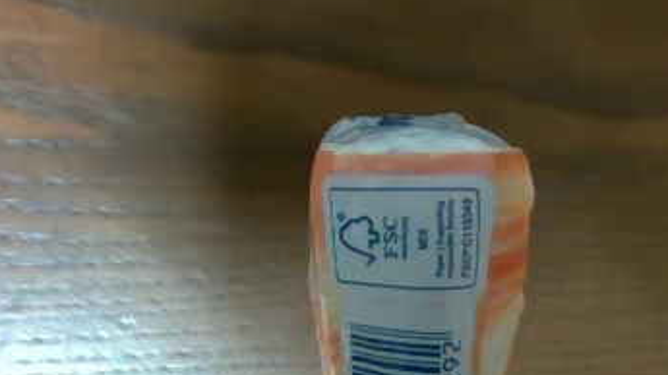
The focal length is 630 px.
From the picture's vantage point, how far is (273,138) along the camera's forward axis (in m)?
0.141

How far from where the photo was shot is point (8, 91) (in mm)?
130

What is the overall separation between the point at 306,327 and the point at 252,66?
0.060 meters

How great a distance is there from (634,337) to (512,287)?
0.392 feet

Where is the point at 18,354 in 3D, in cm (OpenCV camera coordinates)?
(-6.5, 3.5, 13.5)

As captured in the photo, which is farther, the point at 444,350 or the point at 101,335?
the point at 101,335

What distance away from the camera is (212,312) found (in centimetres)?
14.2

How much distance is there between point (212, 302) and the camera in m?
0.141

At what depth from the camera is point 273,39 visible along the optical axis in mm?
138

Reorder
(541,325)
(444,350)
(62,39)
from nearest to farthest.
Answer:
1. (444,350)
2. (62,39)
3. (541,325)

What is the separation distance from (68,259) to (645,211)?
140 mm

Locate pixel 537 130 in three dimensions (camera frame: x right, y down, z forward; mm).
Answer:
(50, -14, 152)

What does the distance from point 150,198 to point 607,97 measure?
11.2 centimetres

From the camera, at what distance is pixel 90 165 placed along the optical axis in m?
0.134

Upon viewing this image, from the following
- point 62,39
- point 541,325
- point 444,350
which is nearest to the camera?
point 444,350

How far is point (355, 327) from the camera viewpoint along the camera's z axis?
6.8cm

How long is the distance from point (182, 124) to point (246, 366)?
0.182ft

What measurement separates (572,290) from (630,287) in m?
0.018

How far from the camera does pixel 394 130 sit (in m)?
0.067

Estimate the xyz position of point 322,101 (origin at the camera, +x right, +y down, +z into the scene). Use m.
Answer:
(-0.002, -0.019, 0.142)

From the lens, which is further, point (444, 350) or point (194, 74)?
point (194, 74)

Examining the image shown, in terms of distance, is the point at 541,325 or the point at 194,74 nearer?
the point at 194,74

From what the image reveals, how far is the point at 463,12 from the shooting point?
0.478 feet
